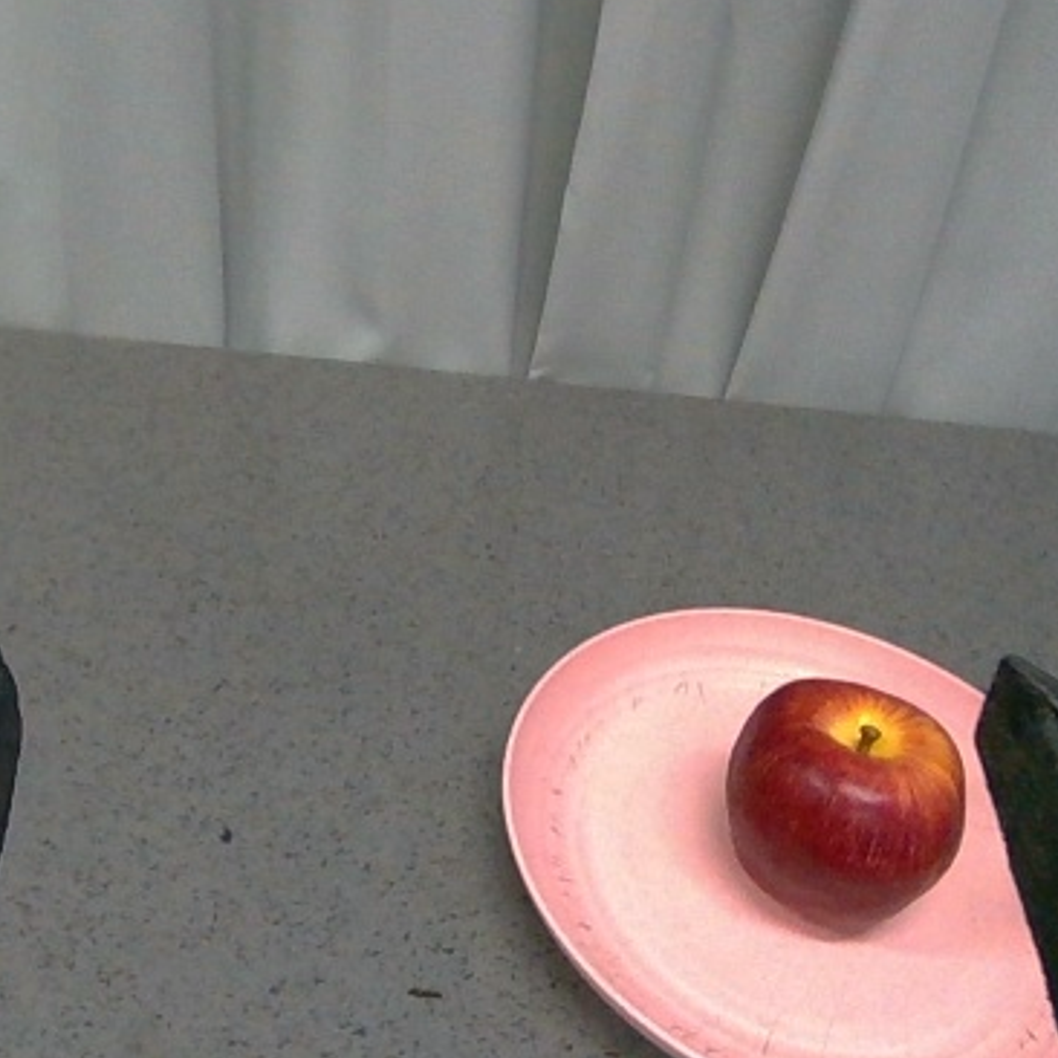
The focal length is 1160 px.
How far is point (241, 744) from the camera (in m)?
0.472
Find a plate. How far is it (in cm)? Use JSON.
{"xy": [909, 1027], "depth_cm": 38.0}
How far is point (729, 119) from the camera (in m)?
0.654
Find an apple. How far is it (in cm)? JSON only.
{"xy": [842, 779], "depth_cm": 37.6}
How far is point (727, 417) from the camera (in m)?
0.721
